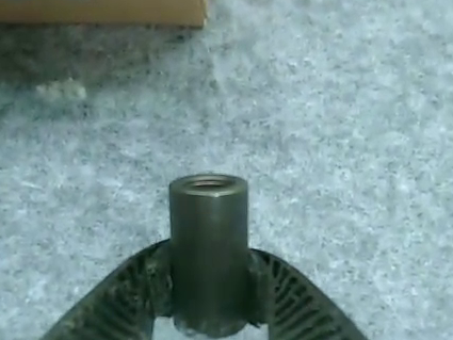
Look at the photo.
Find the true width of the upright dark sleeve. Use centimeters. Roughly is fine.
About 2 centimetres.
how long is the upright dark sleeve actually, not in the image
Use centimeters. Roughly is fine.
About 4 centimetres.
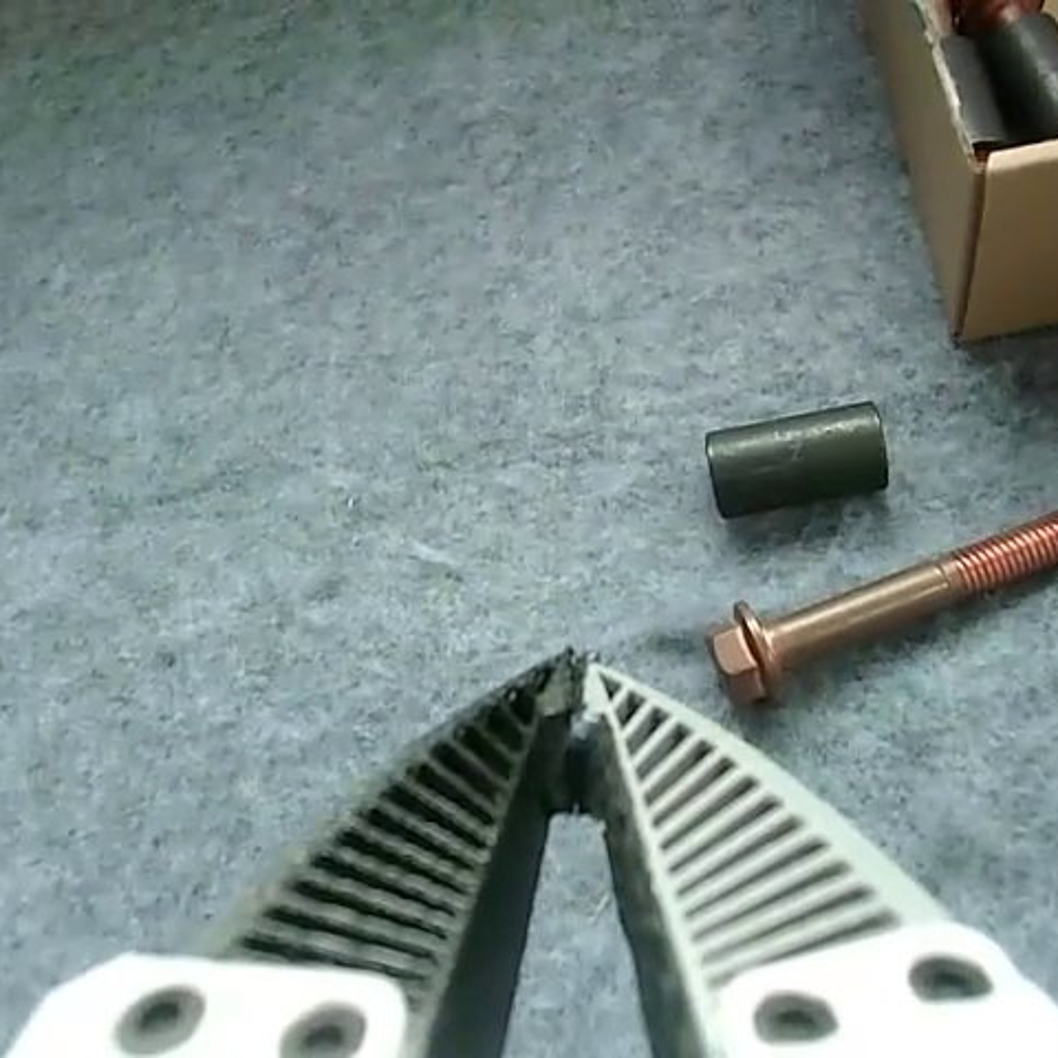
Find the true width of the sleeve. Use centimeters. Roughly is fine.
About 2 centimetres.
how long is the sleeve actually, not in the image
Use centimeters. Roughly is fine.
About 3 centimetres.
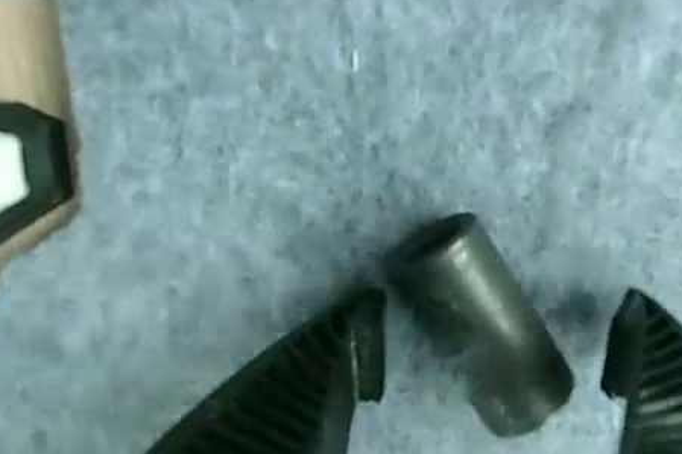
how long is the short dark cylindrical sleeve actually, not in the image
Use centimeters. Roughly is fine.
About 4 centimetres.
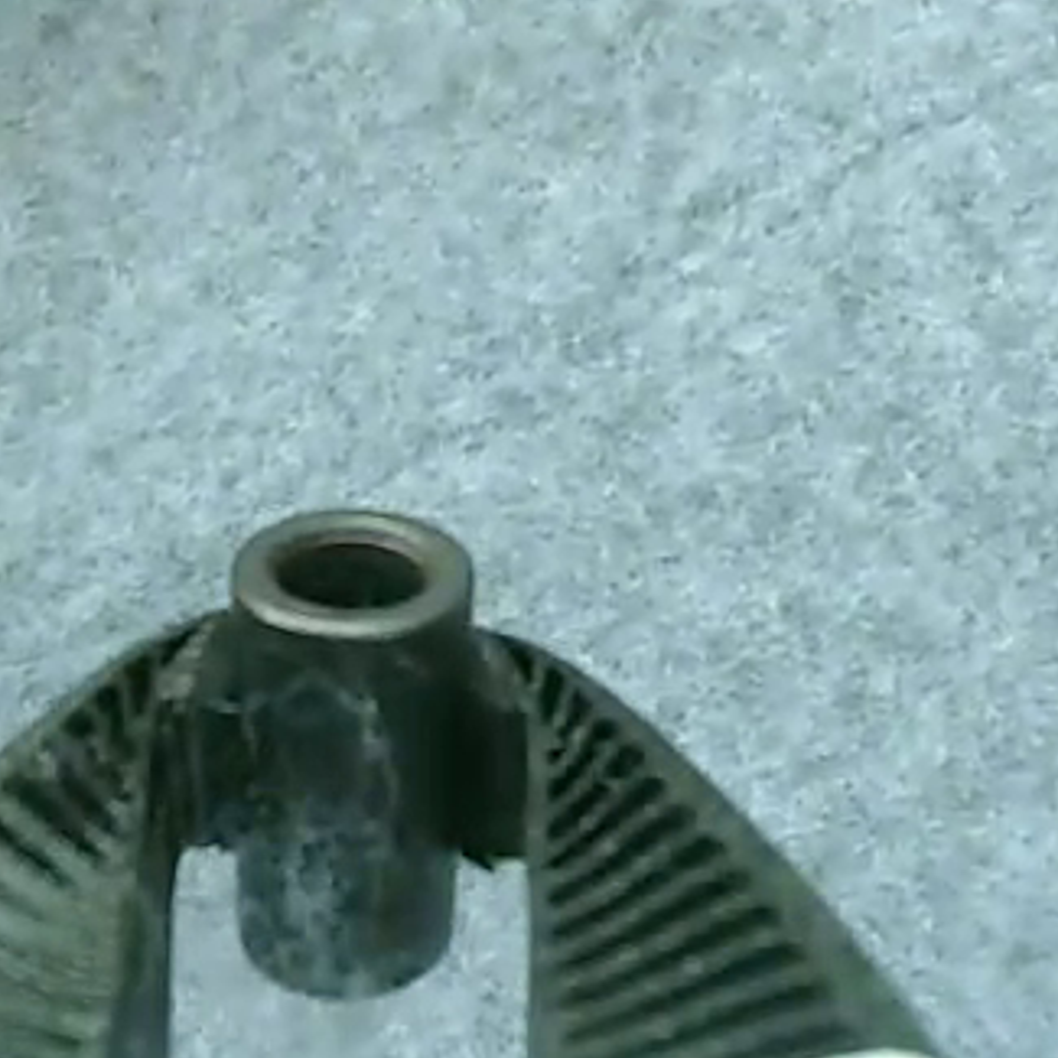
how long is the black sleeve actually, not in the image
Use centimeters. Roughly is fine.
About 4 centimetres.
